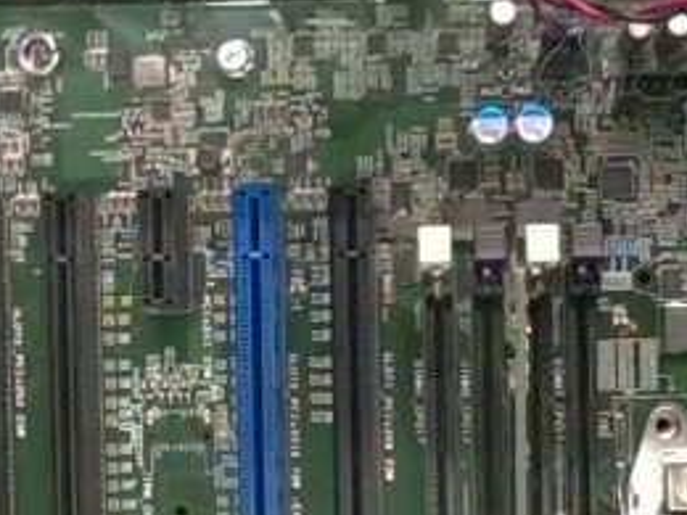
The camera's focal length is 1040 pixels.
Say the depth of the ram at (x=527, y=458). Use cm.
The camera is 22.1 centimeters from the ram at (x=527, y=458).
The point at (x=680, y=275) is how far from the camera, in cm?
The camera is 22.1 centimeters from the point at (x=680, y=275).
What is the depth value of the point at (x=461, y=320), in cm?
Roughly 22.5 centimeters.
